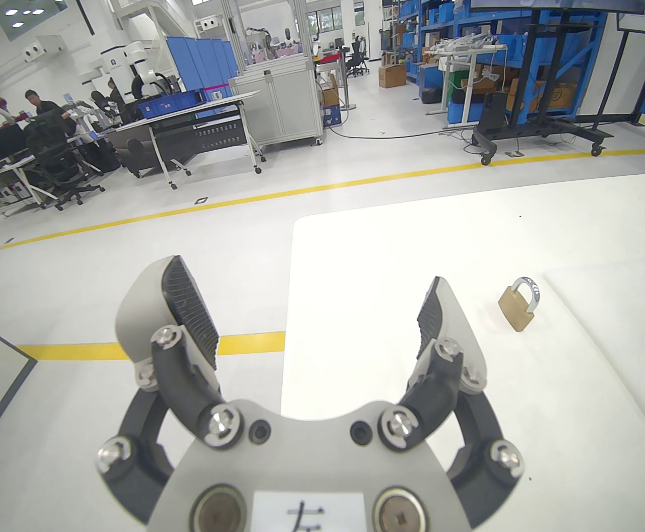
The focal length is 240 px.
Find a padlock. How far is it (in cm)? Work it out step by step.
Pixel: (518, 304)
Endpoints: (505, 317), (538, 288)
Size in the image = sqrt((538 - 505)^2 + (317 - 288)^2) = 44 px
Physical size ≈ 5.1 cm
Depth = focal length * physical size / size in the image = 240 * 5.1 / 44 = 27.8 cm
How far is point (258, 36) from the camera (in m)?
2.395
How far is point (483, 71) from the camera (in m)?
2.248
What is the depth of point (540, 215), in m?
0.398
